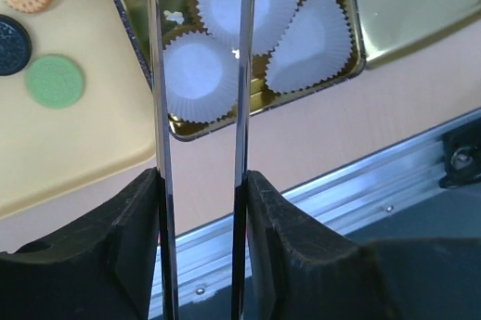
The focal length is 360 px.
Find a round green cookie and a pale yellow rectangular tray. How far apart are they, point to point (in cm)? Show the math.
Round green cookie: pixel (55, 83), depth ≈ 29.0 cm
Pale yellow rectangular tray: pixel (24, 154), depth ≈ 31.2 cm
Gap in the image plane ≈ 6.9 cm
Depth gap = 31.2 − 29.0 = 2.2 cm
Straight-line distance = √(gap in the image plane² + depth gap²) = √(6.9² + 2.2²) = 7.2 cm
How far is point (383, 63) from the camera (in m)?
0.348
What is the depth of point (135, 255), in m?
0.096
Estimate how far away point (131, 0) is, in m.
0.257
